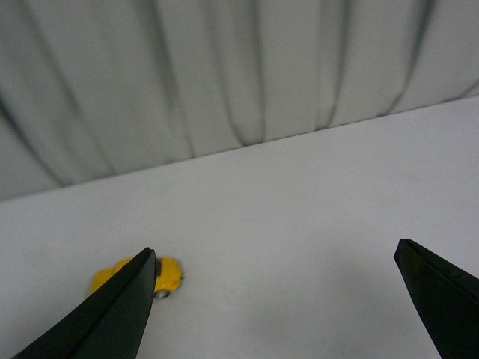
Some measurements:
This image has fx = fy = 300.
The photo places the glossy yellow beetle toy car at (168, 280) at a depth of 347 millimeters.
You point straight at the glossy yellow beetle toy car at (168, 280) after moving 91 millimeters to the left and 203 millimeters down.
